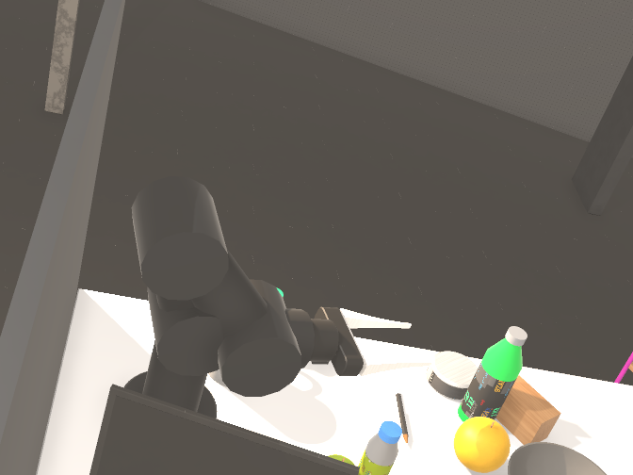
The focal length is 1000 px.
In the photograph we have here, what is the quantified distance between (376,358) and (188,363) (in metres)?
0.263

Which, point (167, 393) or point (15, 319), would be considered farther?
point (167, 393)

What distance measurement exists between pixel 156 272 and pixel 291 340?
20.2cm

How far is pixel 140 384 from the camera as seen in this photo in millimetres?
1417

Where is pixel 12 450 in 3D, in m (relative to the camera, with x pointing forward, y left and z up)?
(0.770, 0.237, -0.166)

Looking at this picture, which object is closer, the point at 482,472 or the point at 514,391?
the point at 482,472

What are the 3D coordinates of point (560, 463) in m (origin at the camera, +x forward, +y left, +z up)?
(1.542, -0.375, -0.346)

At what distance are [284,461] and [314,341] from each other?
19.1 centimetres

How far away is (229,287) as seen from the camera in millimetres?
1236

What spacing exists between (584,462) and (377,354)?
36.6 cm

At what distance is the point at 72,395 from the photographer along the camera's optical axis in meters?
1.413

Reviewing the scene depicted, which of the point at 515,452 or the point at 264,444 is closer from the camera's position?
the point at 264,444

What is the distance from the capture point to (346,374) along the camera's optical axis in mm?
1348

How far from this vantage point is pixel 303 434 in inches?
58.05

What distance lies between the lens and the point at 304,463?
1.179 metres

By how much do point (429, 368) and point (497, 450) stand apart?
8.50 inches

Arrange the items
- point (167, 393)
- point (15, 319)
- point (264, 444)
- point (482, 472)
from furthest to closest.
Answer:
point (482, 472)
point (167, 393)
point (264, 444)
point (15, 319)

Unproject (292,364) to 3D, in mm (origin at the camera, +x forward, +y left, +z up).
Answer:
(1285, 31, -164)

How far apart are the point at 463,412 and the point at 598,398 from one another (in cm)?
29.2

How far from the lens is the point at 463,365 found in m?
1.651

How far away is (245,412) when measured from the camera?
1.479 metres

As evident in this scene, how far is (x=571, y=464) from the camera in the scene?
154.0cm

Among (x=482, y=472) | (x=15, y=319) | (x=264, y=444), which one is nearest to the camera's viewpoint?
(x=15, y=319)
